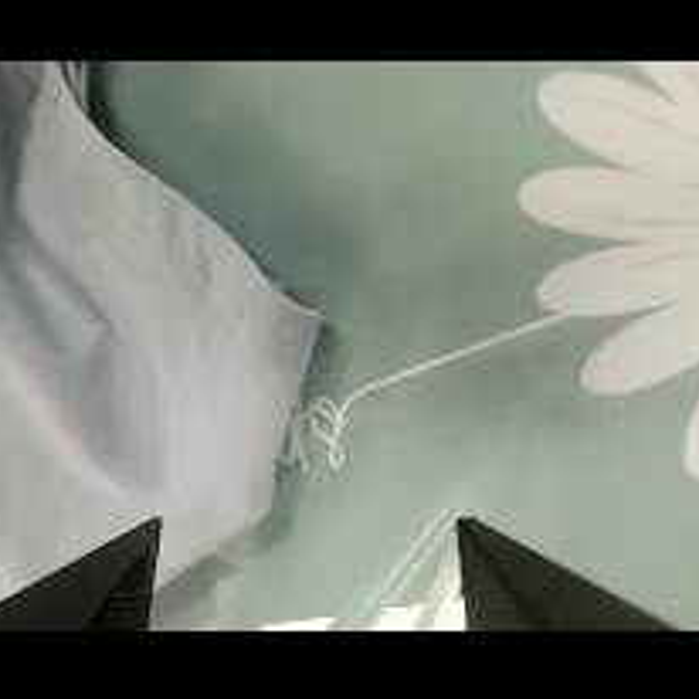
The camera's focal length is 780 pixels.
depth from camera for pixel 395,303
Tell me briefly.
I'd say 7.9 inches.
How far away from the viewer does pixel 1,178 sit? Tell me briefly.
9.9 inches, roughly.
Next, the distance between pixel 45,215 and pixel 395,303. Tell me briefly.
roughly 5.0 inches
